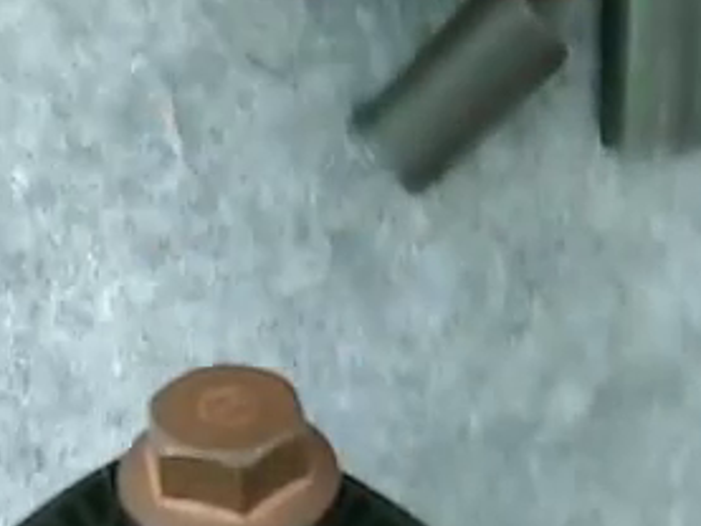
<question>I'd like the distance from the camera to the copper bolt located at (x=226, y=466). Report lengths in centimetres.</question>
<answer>10.9 centimetres.</answer>
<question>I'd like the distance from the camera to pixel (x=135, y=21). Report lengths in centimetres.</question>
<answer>19.3 centimetres.</answer>
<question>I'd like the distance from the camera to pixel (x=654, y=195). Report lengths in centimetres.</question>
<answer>20.8 centimetres.</answer>
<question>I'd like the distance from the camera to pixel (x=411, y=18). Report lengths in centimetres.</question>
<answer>19.6 centimetres.</answer>
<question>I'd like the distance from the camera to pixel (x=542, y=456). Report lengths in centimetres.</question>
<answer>22.0 centimetres.</answer>
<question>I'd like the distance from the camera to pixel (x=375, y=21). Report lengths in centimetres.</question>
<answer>19.6 centimetres.</answer>
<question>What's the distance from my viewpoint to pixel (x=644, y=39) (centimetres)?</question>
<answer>18.5 centimetres.</answer>
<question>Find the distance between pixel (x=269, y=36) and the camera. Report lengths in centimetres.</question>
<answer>19.6 centimetres.</answer>
